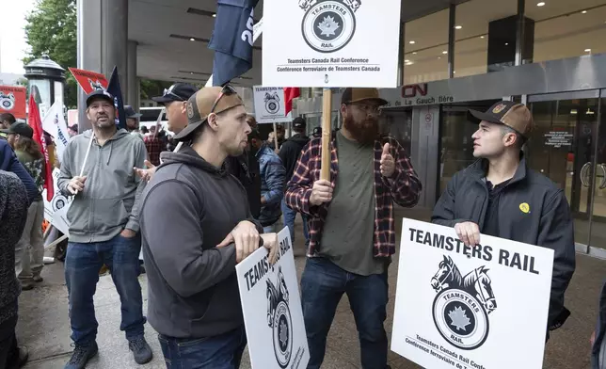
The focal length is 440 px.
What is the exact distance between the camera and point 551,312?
212 cm

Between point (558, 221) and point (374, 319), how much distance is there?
1.17m

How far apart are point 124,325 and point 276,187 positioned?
7.40 feet

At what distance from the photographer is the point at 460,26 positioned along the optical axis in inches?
388

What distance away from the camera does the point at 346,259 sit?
2.67m

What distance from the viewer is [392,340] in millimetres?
2432

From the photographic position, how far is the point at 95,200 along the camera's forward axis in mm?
3346

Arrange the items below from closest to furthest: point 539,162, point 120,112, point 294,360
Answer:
point 294,360
point 120,112
point 539,162

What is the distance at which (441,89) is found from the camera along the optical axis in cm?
974

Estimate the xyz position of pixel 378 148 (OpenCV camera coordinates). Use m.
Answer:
(0.48, -0.23, 2.79)

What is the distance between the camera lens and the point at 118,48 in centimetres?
666

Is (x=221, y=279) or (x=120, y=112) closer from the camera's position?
(x=221, y=279)

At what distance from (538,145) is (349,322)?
5611mm

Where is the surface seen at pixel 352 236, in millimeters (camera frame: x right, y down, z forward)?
(302, 319, 2672)

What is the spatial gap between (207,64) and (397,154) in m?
17.4

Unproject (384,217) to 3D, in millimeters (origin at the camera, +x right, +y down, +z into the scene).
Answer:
(509, 209, 2734)

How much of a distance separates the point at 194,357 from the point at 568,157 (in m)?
7.66

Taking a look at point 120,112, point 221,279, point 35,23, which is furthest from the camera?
point 35,23

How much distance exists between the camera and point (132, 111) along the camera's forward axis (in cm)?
684

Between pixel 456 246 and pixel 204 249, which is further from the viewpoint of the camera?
pixel 456 246

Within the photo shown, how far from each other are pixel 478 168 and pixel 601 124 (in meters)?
5.92

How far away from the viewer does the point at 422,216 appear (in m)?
9.77
